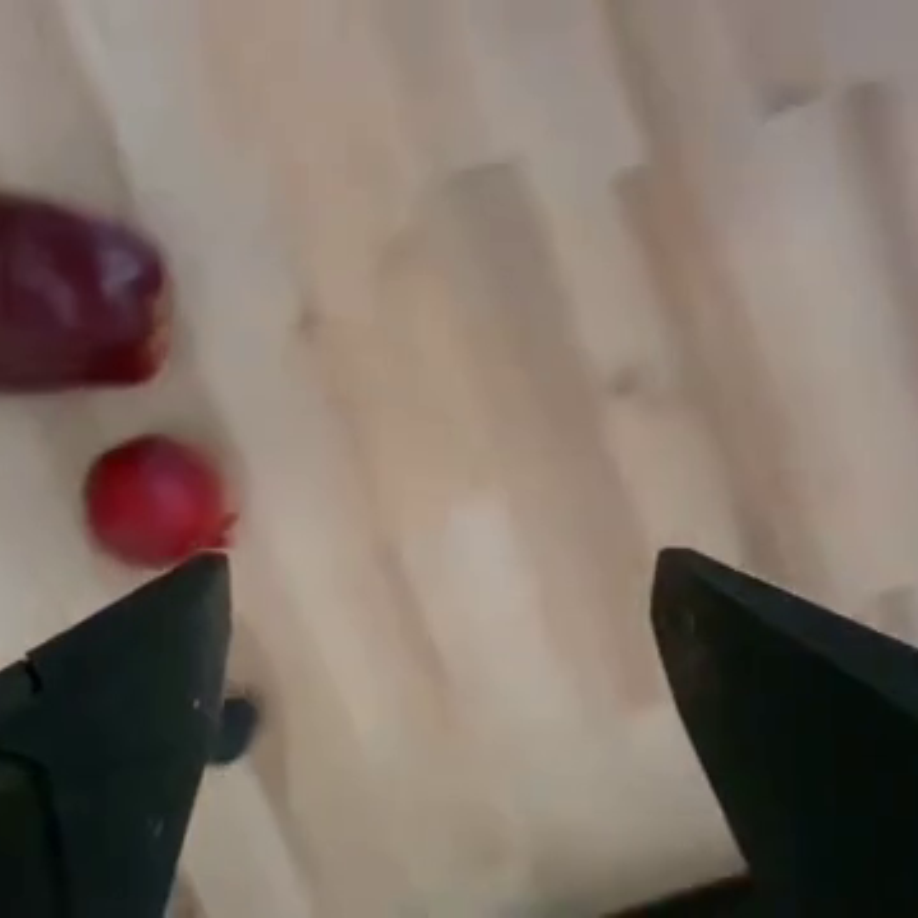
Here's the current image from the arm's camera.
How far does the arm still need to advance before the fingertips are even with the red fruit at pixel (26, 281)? Around 6.3 in
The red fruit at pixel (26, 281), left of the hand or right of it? Left
